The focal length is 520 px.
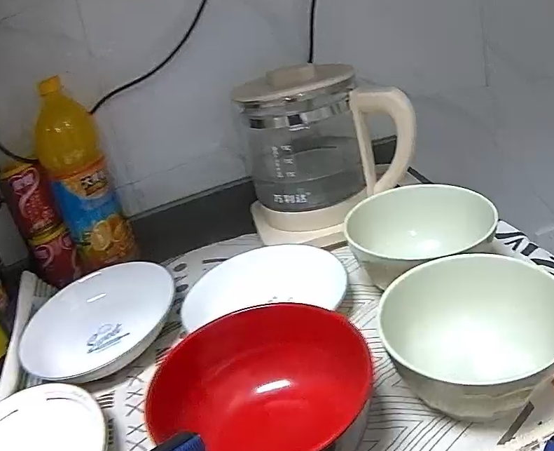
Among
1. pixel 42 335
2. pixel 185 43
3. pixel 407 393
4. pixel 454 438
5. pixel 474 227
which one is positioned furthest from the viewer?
pixel 185 43

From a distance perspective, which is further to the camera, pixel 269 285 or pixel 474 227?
pixel 269 285

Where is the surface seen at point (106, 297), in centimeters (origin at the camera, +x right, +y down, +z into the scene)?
(-21.0, 8.0, 61.1)

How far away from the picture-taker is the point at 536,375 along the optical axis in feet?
0.946

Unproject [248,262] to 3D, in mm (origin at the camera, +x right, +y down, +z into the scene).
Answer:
(-31, 41, 582)

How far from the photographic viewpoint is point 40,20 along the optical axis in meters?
0.601

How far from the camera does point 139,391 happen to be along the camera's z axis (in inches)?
18.52

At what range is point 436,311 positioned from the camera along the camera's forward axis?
16.51 inches

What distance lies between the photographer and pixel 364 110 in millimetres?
573

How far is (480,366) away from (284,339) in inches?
6.52

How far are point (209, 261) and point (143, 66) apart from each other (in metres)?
0.276

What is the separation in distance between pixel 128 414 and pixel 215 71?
454mm

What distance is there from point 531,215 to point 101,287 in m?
0.777

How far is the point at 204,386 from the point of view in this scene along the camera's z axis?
0.396 meters

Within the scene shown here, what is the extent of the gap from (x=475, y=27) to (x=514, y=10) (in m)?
0.081

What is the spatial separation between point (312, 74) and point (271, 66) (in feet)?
0.449

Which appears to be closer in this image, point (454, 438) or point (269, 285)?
point (454, 438)

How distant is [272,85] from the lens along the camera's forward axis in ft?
1.940

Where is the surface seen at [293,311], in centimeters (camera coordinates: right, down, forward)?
(1.3, 6.7, 40.5)

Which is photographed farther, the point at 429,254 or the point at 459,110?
the point at 459,110

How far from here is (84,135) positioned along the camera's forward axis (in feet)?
1.990

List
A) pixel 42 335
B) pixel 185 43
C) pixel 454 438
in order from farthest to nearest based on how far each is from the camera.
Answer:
pixel 185 43
pixel 42 335
pixel 454 438

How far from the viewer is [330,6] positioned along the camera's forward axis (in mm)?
687
